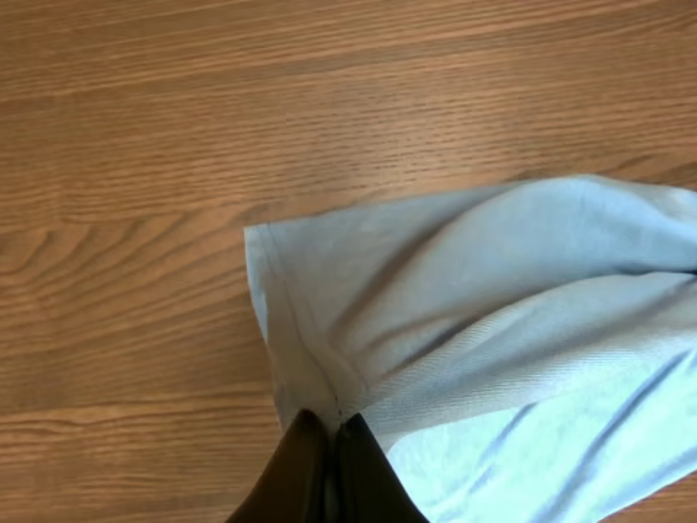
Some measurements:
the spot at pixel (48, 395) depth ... 314 millimeters
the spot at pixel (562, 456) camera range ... 308 millimeters
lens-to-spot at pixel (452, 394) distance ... 299 millimeters
